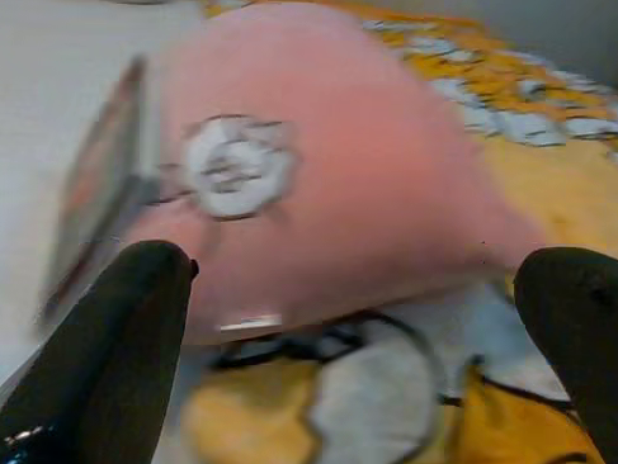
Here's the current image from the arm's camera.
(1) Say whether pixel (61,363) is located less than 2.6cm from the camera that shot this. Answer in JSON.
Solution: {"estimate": false}
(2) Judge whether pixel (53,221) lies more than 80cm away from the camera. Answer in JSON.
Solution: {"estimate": false}
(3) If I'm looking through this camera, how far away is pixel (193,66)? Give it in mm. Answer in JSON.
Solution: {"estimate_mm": 388}
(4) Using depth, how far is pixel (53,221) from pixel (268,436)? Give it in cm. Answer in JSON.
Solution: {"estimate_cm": 26.9}
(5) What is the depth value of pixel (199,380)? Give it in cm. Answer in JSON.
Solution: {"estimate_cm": 32.7}
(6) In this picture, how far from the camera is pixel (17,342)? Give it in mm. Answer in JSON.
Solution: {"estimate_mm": 338}
